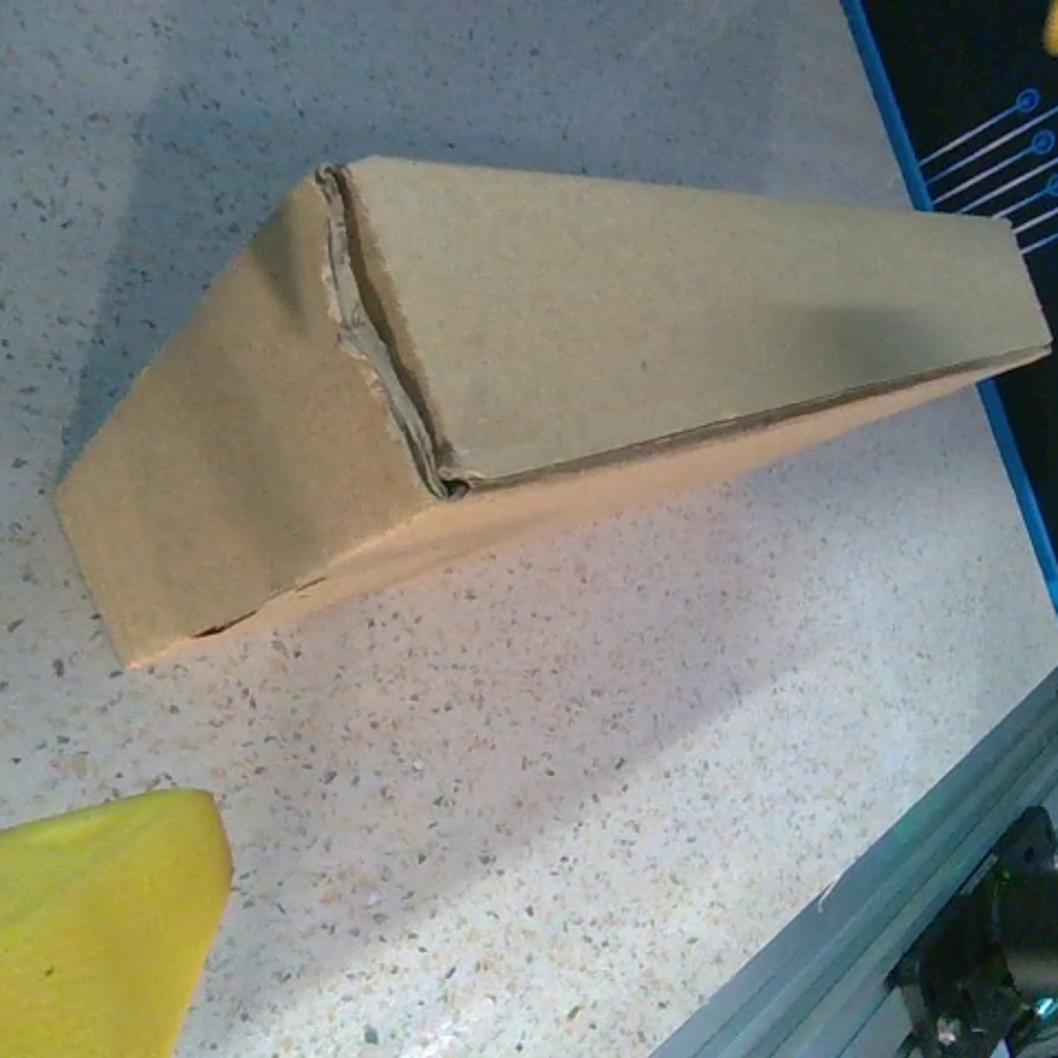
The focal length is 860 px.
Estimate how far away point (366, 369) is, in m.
0.117
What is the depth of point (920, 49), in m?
0.739
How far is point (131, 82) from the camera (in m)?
0.265
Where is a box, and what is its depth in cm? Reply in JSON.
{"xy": [596, 355], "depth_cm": 13.9}
